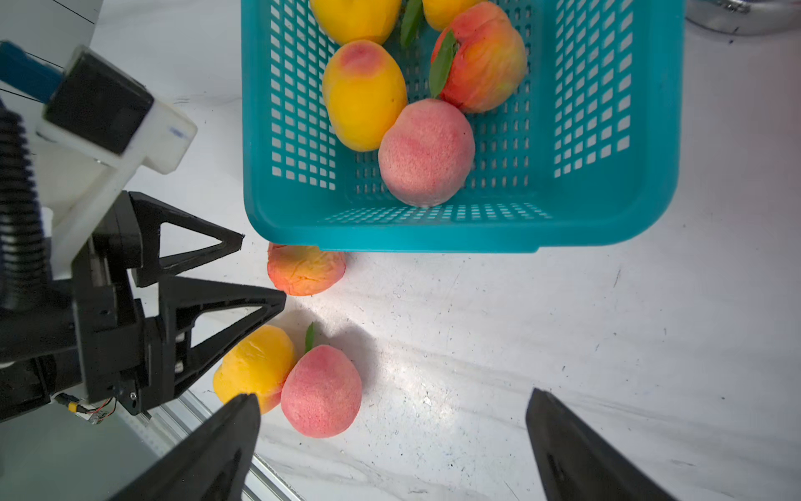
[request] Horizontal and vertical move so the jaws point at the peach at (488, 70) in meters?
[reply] 0.066 metres to the right; 0.106 metres up
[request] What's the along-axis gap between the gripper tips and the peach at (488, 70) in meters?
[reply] 0.169 metres
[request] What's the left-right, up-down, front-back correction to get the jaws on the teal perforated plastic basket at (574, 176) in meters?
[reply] 0.130 metres to the right; 0.043 metres up; 0.141 metres forward
